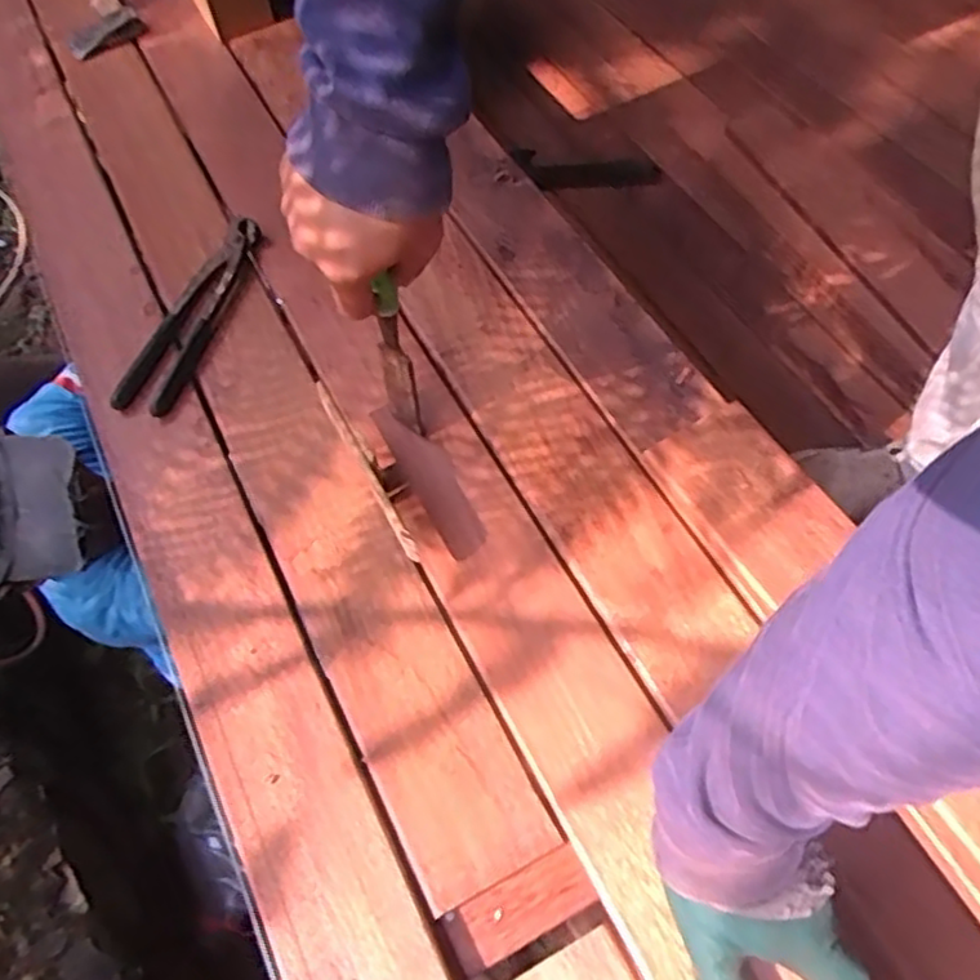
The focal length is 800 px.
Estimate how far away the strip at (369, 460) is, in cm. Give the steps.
Endpoints: (321, 381), (421, 562)
True span ≈ 15.0 cm
Span in the image = √((421 − 321)² + (562 − 381)²) = 207 px
Depth = focal length × true span ÷ span in the image = 800 × 15.0 ÷ 207 = 58.0 cm
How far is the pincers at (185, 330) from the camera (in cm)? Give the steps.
Endpoints: (250, 218), (125, 411)
True span ≈ 20.9 cm
Span in the image = √((250 − 125)² + (411 − 218)²) = 230 px
Depth = focal length × true span ÷ span in the image = 800 × 20.9 ÷ 230 = 72.7 cm
